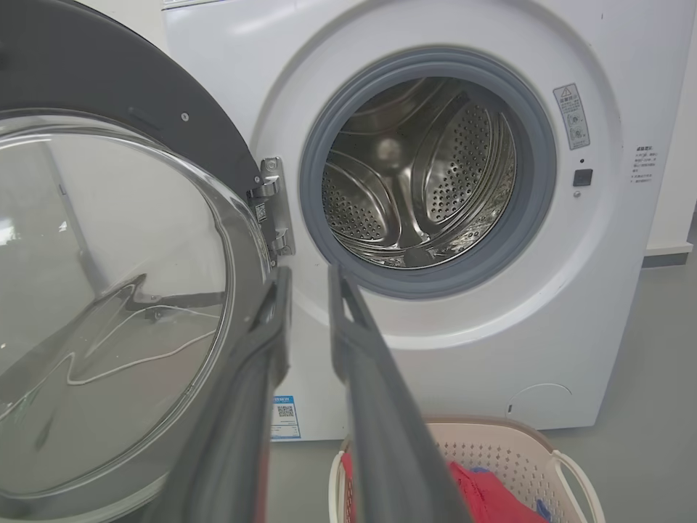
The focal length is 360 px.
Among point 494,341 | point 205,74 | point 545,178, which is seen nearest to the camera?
point 205,74

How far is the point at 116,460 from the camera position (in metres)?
0.301

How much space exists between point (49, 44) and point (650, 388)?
1.062 m

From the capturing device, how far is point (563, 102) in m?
0.439

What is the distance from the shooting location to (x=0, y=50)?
19.9 cm

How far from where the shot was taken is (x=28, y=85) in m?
0.217

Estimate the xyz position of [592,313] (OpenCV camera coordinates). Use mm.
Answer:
(359, 77, 546)

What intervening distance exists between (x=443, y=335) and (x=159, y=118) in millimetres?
485

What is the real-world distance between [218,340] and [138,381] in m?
0.086

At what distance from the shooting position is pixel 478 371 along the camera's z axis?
0.591 meters

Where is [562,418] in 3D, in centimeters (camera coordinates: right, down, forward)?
(37.2, 27.5, 64.4)

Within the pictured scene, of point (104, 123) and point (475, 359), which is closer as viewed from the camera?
point (104, 123)

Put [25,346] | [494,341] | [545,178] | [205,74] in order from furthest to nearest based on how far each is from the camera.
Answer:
1. [494,341]
2. [545,178]
3. [205,74]
4. [25,346]

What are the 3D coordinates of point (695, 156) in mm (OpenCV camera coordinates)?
(989, -299, 1024)

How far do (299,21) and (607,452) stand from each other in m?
0.823

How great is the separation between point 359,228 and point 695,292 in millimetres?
979

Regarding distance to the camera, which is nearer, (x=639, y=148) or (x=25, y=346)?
(x=25, y=346)

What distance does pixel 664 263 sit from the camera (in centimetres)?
116.7

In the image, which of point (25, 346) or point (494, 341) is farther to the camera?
point (494, 341)

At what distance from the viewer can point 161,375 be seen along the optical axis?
33.3 centimetres

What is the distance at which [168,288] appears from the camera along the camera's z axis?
322 millimetres

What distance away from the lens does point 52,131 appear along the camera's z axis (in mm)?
225

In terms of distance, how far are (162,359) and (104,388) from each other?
54 millimetres
